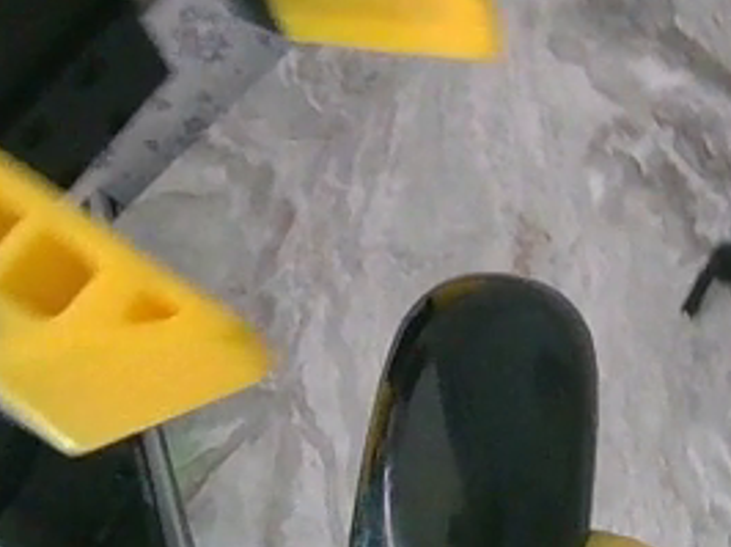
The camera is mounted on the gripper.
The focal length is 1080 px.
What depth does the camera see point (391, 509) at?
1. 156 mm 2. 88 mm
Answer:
2
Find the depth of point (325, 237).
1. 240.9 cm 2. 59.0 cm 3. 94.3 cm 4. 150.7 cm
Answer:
2
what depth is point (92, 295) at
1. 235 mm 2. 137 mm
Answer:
2
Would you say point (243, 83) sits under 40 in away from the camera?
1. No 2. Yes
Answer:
2
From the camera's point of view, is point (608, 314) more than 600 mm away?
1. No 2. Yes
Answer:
1
